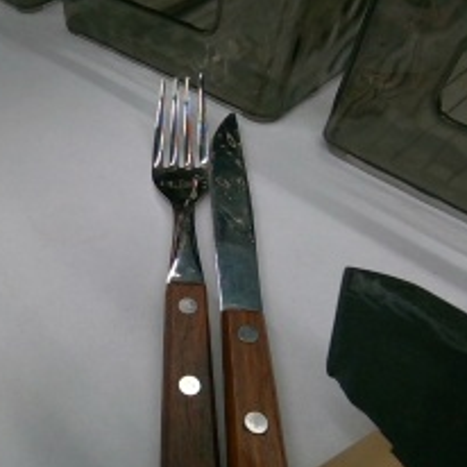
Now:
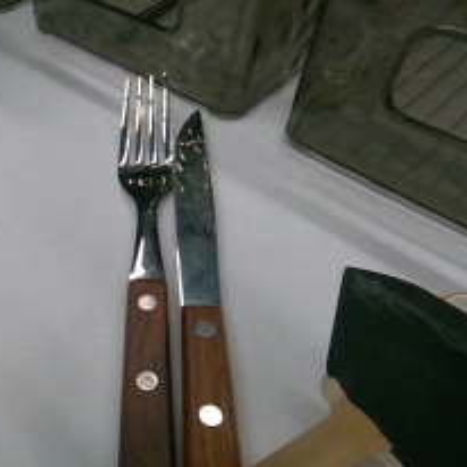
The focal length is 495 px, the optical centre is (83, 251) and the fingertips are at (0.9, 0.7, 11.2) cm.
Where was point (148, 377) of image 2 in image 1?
[190, 381]
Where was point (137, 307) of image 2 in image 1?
[177, 309]
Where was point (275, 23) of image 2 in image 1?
[315, 25]
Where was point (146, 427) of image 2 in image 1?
[189, 432]
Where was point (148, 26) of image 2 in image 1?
[183, 26]
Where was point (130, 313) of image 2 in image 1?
[169, 316]
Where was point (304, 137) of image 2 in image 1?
[343, 141]
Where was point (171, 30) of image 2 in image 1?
[207, 32]
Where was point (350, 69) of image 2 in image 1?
[395, 72]
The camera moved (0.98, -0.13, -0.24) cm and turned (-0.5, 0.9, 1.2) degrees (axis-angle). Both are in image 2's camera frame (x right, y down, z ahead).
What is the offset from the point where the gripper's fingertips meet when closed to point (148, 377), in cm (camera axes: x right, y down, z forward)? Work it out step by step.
Same point in image 1: (190, 381)
Lens distortion: small
Without the rotation = (190, 381) rotated by (0.5, -0.9, -1.2) degrees = (184, 374)
Parallax in x = 184 - 148 = 36 px
Pixels from centre = 184 - 83 = 101 px
Depth = (focal length * move right - pixels from centre * move ahead) / parallax = (495 * 0.98 - 101 * (-0.24)) / 36 = (485.1 - (-24.24)) / 36 = 509.34 / 36 = 14.1 cm
Right of the camera = (x - centre x) * depth / focal length = (148 - 83) * 14.1 / 495 = 1.9 cm
Down from the camera = (y - centre y) * depth / focal length = (377 - 251) * 14.1 / 495 = 3.6 cm
Offset = (right, down, depth) - fingertips = (1.9, 3.6, 14.1) - (0.9, 0.7, 11.2) = (1.0, 2.9, 2.9) cm
Would the fingertips close on that exact spot? no
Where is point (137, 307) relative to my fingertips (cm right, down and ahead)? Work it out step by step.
Same point in image 1: (177, 309)
Lens distortion: small
Without the rotation = (177, 309) rotated by (0.5, -0.9, -1.2) degrees = (170, 303)
Parallax in x = 170 - 137 = 33 px
Pixels from centre = 170 - 83 = 87 px
Depth = (focal length * move right - pixels from centre * move ahead) / parallax = (495 * 0.98 - 87 * (-0.24)) / 33 = (485.1 - (-20.88)) / 33 = 505.98 / 33 = 15.3 cm
Right of the camera = (x - centre x) * depth / focal length = (137 - 83) * 15.3 / 495 = 1.7 cm
Down from the camera = (y - centre y) * depth / focal length = (307 - 251) * 15.3 / 495 = 1.7 cm
Offset = (right, down, depth) - fingertips = (1.7, 1.7, 15.3) - (0.9, 0.7, 11.2) = (0.8, 1.0, 4.1) cm
Would the fingertips close on that exact spot? no
